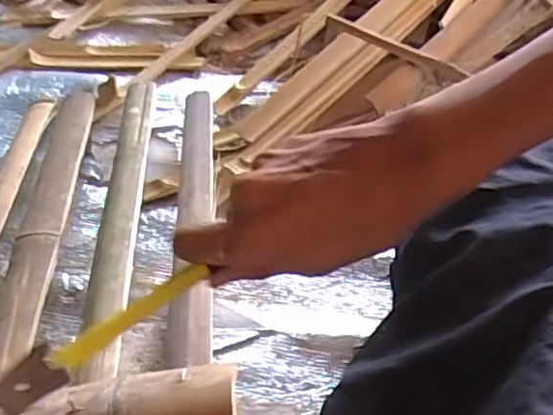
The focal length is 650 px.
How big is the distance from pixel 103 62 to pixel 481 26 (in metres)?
0.509

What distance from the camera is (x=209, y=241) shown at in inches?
14.32

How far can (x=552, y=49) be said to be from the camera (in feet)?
1.183

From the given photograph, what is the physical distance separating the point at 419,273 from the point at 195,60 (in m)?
0.542

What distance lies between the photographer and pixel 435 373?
46.5 centimetres

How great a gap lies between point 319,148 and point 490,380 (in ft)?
0.698

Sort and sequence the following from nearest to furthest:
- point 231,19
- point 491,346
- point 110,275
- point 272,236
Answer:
point 272,236 → point 491,346 → point 110,275 → point 231,19

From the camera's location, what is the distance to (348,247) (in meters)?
0.361

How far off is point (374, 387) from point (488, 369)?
8.0 centimetres

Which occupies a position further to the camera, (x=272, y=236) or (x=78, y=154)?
(x=78, y=154)

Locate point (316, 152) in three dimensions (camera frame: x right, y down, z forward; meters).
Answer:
(0.022, -0.030, 0.365)

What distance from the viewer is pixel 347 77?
0.794 m

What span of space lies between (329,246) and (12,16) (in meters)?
0.834

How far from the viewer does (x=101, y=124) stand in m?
0.805

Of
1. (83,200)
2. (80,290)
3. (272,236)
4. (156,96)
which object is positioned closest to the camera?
(272,236)

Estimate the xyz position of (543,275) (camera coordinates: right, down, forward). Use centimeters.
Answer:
(18.8, 4.8, 46.8)

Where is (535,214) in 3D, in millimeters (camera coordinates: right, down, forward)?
(197, 5, 505)

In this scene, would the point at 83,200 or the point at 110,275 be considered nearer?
the point at 110,275

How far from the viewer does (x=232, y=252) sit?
360 millimetres

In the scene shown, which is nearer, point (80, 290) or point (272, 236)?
point (272, 236)

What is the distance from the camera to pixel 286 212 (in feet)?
1.159

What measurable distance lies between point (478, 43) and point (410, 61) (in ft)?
0.331

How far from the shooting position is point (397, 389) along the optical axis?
471mm
